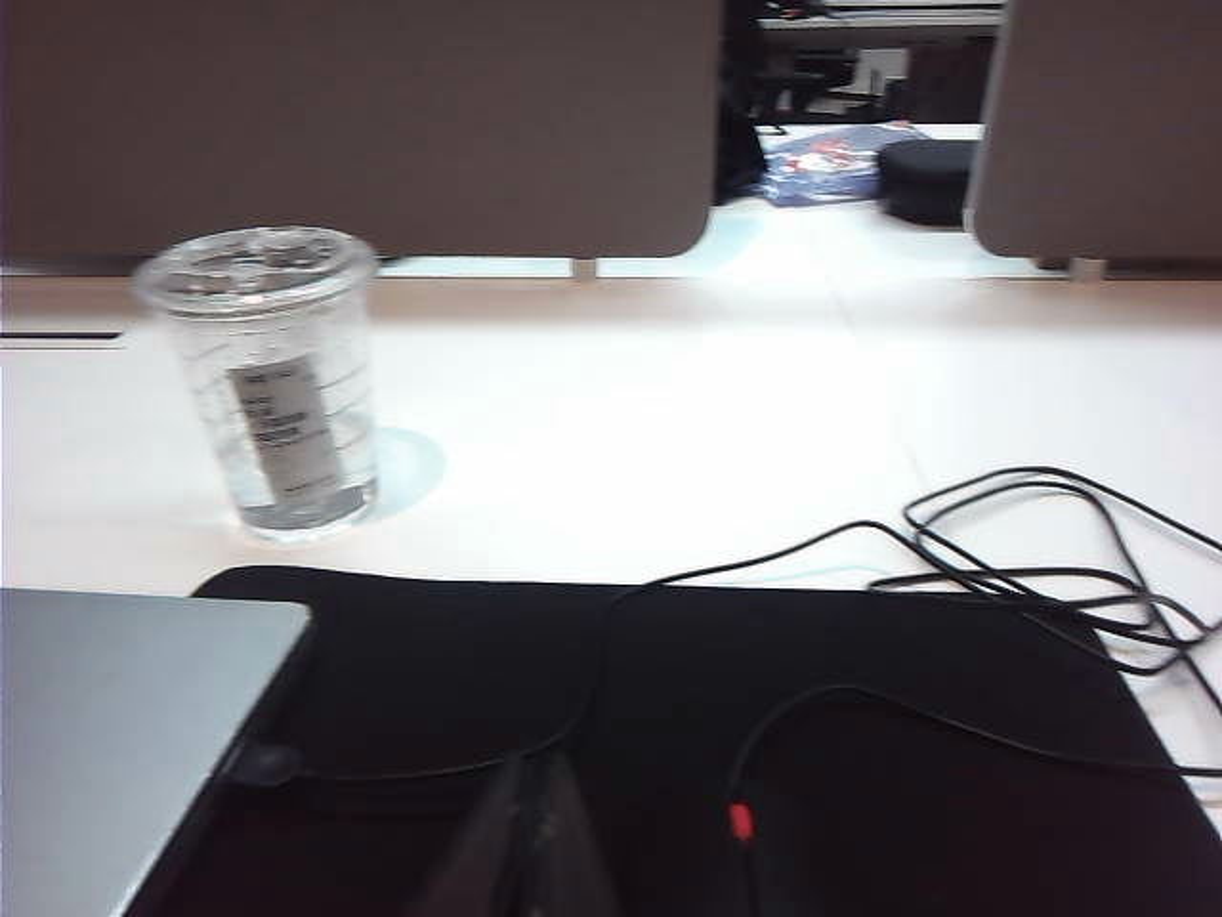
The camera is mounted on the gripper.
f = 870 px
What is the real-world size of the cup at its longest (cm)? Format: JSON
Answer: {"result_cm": 13.7}
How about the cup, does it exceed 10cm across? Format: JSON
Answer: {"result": false}
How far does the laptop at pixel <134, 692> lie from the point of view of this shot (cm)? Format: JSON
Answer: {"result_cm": 28.6}
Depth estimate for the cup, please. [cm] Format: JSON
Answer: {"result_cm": 33.9}
